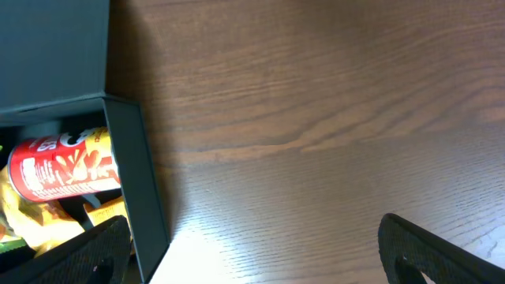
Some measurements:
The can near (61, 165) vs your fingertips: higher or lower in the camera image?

Higher.

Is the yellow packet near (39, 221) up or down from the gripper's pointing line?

Down.

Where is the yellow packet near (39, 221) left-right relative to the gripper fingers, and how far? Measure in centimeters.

21 centimeters to the left.

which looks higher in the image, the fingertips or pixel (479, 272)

The fingertips.

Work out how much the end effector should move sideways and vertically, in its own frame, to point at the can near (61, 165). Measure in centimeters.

16 centimeters to the left, then 4 centimeters down.

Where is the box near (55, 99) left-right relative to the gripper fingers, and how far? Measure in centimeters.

16 centimeters to the left.

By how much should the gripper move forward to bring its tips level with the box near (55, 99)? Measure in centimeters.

13 centimeters.

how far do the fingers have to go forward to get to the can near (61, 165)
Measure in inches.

5 inches.

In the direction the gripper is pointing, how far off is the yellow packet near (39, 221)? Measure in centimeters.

13 centimeters.

